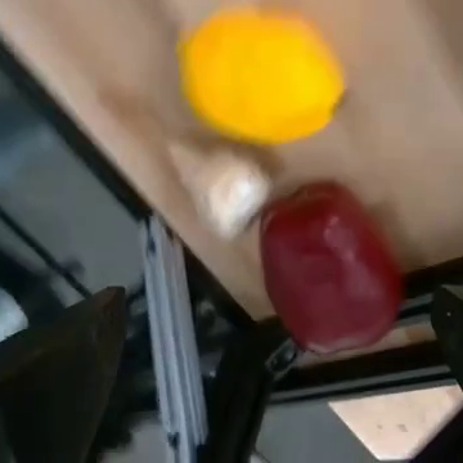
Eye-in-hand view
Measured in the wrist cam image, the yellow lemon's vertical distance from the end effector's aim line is 5.6 cm up.
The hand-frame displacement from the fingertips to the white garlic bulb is 2.0 cm to the left, 0.1 cm up and 10.6 cm forward.
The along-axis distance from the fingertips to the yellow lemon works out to 7.4 cm.
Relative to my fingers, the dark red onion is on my right.
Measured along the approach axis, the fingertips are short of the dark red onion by 9.1 cm.
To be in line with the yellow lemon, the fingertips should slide 0.5 cm to the left.
